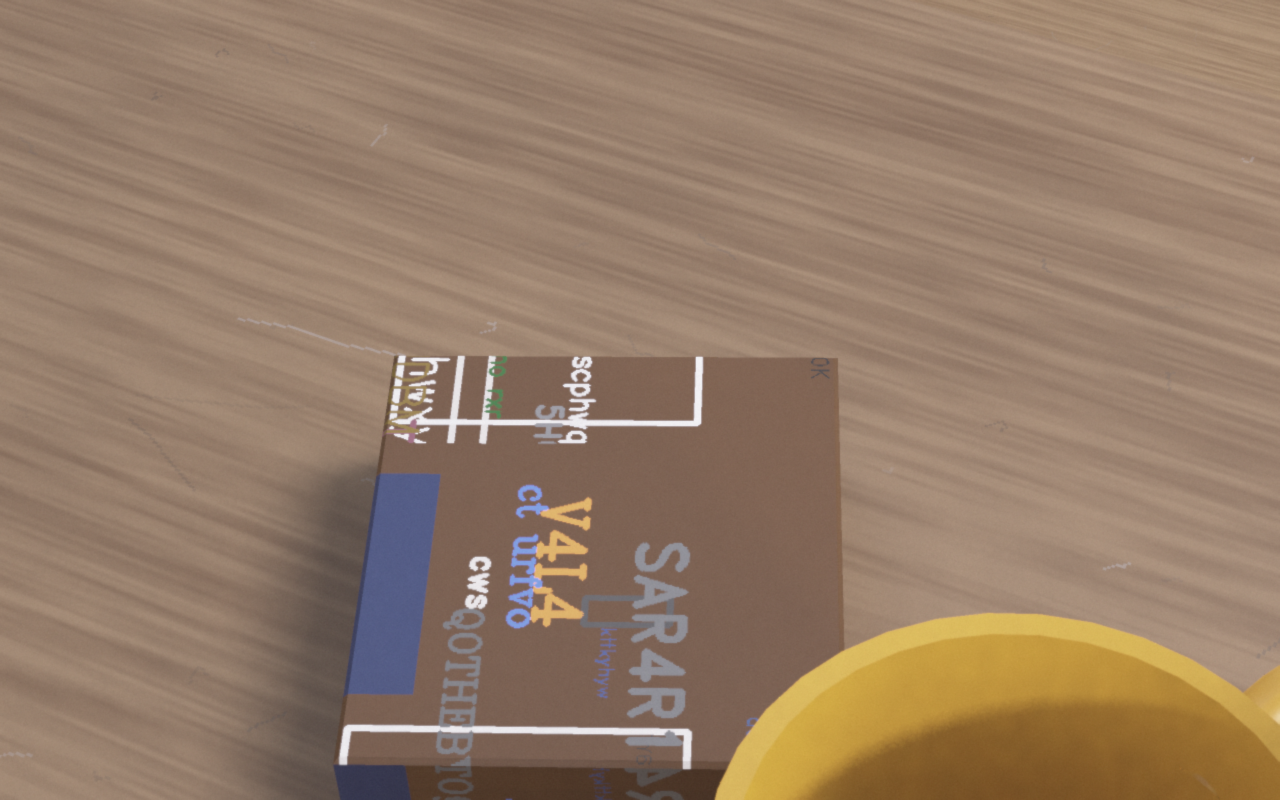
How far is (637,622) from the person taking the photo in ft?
1.218

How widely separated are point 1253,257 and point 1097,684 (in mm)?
194

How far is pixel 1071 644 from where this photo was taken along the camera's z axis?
0.920ft

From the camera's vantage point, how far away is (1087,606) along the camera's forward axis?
0.403m

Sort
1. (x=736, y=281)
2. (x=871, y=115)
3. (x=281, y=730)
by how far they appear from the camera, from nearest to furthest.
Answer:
(x=281, y=730) → (x=736, y=281) → (x=871, y=115)

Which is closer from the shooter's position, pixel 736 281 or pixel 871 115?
pixel 736 281

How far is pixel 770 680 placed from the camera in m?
0.363

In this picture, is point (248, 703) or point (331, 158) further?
point (331, 158)

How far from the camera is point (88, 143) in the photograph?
19.34 inches

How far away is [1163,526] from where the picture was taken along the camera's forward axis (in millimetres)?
414

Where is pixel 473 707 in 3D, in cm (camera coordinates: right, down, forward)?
(-2.4, 4.5, 36.1)

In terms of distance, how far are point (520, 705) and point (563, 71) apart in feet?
0.586

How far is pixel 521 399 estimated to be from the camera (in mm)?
404

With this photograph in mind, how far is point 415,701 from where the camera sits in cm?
36.3

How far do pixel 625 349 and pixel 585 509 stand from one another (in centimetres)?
6.6

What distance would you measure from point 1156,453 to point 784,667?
95 millimetres

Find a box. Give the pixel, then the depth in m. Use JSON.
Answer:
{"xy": [589, 574], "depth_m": 0.378}

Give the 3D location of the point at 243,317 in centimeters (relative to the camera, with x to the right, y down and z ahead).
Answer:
(-7.2, -1.5, 45.6)
